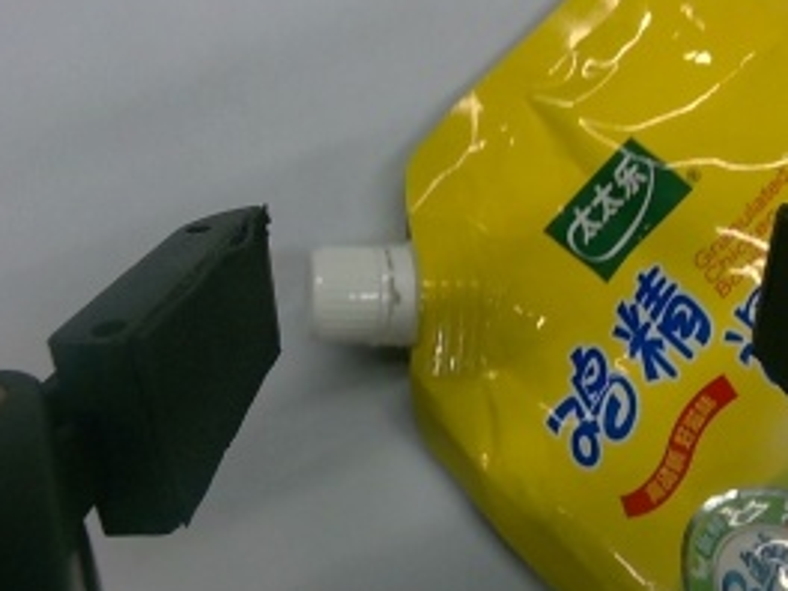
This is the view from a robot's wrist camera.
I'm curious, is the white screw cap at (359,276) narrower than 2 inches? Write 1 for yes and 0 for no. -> 1
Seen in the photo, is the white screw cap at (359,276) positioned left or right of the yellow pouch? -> left
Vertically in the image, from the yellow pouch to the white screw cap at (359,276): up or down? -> down
